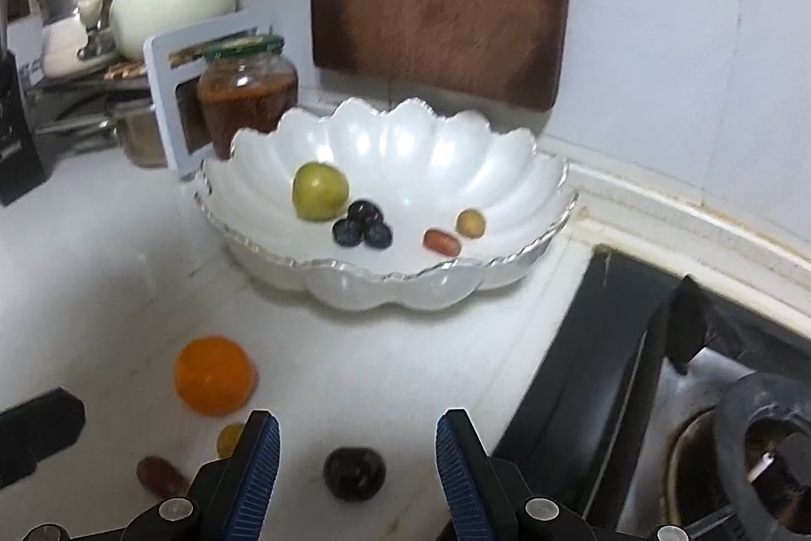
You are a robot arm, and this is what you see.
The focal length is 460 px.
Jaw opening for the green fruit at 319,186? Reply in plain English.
4.5 cm

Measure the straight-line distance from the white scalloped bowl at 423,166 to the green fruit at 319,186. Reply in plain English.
Roughly 12.9 cm in a straight line.

